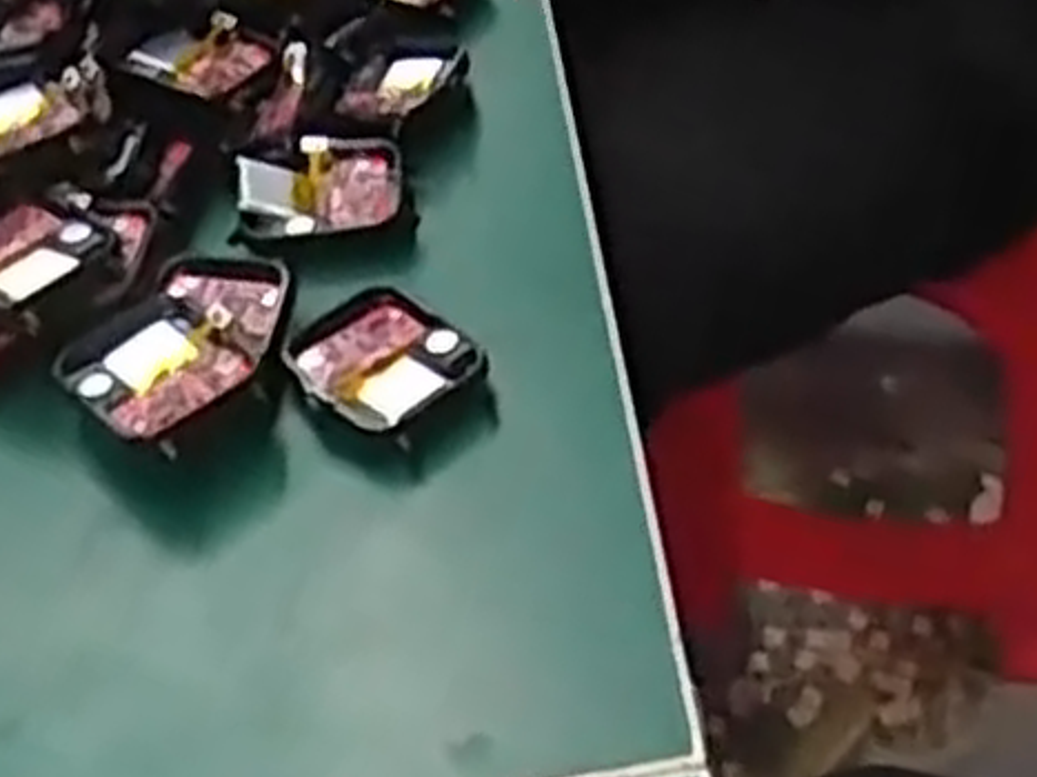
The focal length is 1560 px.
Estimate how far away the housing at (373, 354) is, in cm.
37.0
